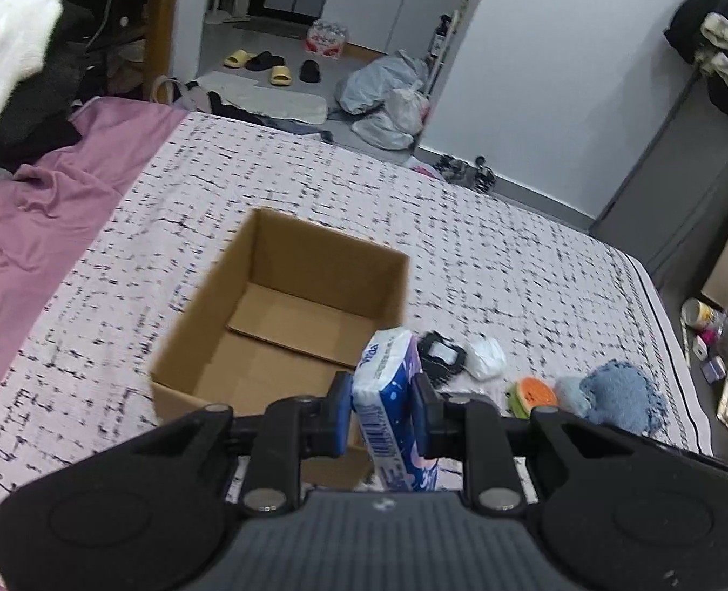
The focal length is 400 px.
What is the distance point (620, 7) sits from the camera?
947mm

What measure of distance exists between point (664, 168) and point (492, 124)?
2.434 ft

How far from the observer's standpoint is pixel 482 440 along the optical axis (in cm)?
8.0

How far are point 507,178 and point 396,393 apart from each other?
1677mm

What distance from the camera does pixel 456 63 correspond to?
1287 millimetres

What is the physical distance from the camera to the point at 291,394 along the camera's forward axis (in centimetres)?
34.4

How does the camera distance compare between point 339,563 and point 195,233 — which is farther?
point 195,233

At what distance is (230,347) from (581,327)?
46.9cm

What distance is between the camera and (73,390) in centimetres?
28.4

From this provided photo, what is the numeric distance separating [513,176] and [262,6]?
8.241 ft

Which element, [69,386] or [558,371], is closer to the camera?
[69,386]

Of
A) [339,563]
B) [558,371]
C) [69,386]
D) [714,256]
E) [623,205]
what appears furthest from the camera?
[623,205]

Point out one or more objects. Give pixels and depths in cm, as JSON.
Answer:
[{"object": "tissue pack", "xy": [391, 401], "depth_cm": 12.6}, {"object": "cardboard box", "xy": [280, 325], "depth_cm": 38.7}]

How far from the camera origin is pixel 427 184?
64.4cm

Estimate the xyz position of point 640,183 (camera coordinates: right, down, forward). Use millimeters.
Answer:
(1168, -473, 1361)

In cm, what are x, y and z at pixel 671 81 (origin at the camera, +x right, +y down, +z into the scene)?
(122.2, -85.6, 107.9)

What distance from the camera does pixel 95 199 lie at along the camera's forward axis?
17.57 inches

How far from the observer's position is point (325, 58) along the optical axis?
7.124 feet
